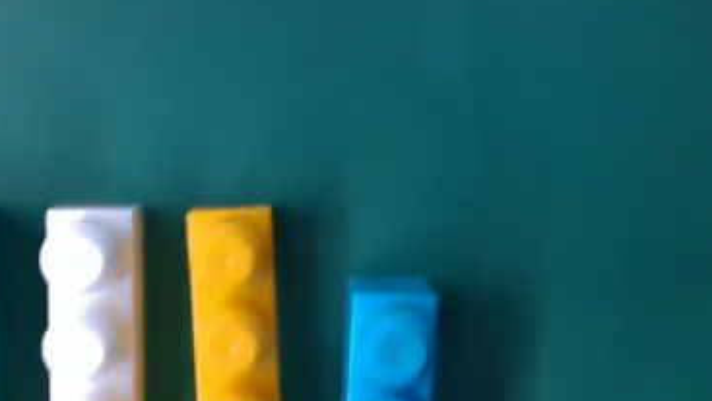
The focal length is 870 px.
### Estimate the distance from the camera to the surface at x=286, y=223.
approx. 13.9 inches

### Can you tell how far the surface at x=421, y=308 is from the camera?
approx. 12.5 inches

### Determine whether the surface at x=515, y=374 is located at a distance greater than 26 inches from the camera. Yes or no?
no

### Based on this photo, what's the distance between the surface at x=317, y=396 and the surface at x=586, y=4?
approx. 7.6 inches

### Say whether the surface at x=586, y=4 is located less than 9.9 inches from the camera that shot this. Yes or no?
no

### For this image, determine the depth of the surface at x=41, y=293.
approx. 13.7 inches

